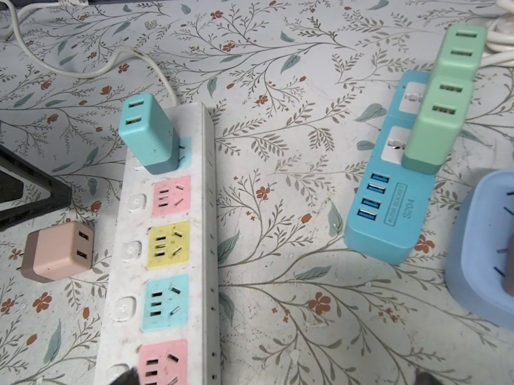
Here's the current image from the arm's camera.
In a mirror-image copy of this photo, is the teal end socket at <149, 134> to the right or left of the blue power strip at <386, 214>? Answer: right
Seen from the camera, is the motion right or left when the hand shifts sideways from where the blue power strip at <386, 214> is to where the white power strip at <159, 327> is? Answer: left
